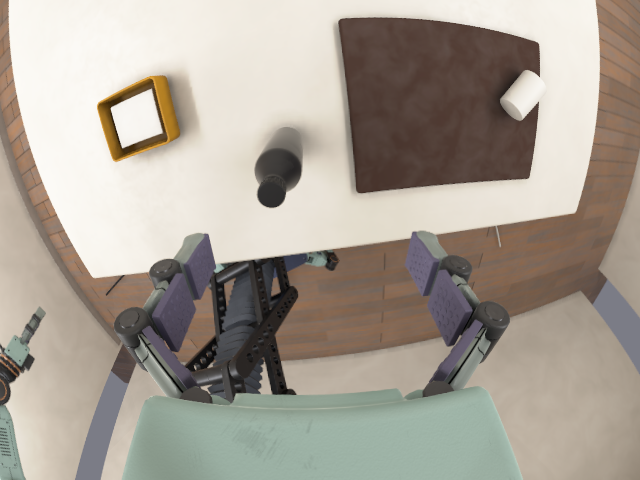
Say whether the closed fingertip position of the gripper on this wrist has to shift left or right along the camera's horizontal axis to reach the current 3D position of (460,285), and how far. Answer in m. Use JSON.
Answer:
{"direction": "right", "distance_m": 0.062}

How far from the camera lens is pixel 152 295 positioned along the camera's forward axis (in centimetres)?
9.0

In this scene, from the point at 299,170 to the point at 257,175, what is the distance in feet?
0.183

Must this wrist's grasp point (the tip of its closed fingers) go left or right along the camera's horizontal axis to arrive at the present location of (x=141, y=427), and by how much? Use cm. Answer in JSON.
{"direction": "left", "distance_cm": 3.1}

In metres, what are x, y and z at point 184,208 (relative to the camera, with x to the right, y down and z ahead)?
(-0.316, -0.074, 0.567)

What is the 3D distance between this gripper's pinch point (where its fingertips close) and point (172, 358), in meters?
0.089

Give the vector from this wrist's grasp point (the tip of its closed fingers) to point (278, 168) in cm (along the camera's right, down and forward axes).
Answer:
(-4.5, -9.1, 17.3)

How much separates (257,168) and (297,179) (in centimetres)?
5.5

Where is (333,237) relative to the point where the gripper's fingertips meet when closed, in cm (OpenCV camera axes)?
(3.7, -1.1, 49.2)

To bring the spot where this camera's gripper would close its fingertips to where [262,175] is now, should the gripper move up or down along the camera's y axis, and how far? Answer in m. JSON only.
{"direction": "up", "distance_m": 0.084}

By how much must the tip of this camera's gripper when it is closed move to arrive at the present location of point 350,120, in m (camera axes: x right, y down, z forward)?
(0.063, -0.232, 0.332)

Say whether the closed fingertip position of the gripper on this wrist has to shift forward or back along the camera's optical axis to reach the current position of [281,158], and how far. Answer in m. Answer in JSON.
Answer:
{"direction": "forward", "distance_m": 0.184}

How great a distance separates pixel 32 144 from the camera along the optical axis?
0.405 meters

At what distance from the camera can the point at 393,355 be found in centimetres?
214.6

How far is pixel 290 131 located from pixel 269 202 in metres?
0.217

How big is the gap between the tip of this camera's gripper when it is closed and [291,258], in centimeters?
110.2

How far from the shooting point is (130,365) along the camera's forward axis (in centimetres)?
241.6

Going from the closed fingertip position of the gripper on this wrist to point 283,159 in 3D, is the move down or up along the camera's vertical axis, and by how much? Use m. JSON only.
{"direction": "up", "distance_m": 0.106}

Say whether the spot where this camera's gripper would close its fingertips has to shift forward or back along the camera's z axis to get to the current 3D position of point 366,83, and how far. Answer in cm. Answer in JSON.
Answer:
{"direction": "forward", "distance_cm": 28.6}

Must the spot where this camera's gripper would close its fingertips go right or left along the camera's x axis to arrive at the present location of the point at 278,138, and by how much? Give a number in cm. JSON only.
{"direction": "left", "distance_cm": 5.9}
